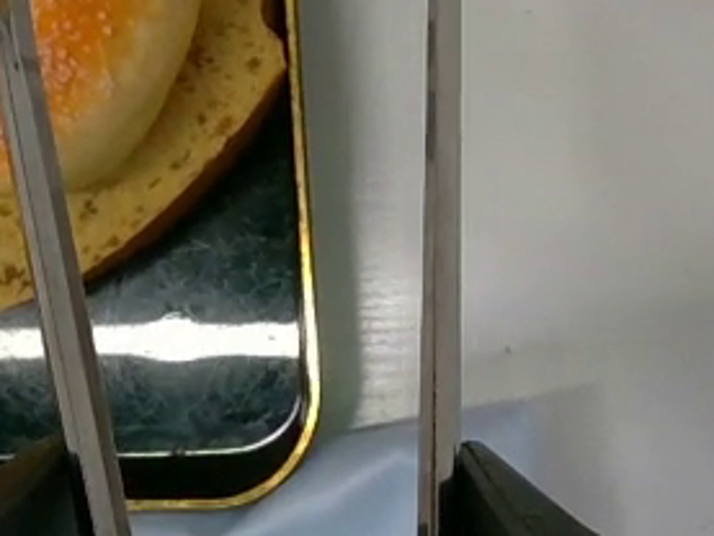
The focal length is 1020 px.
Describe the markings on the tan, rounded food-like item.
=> Scattered small brown specks
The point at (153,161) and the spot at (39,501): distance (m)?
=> 0.137 m
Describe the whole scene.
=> A dark, glossy tray with a gold rim and rounded corner sits at the left on a pale surface, holding a speckled tan food-like item topped with a paler round piece that has an orange area. Two slender grey gripper fingers extend through the view from the bottom, one over the tray and one over the pale surface. Some light blue material lies along the bottom.
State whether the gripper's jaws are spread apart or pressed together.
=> The gripper's jaws are spread apart.
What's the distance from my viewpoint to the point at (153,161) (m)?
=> 0.247 m
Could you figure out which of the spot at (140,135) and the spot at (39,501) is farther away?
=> the spot at (140,135)
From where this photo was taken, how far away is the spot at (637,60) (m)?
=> 0.247 m
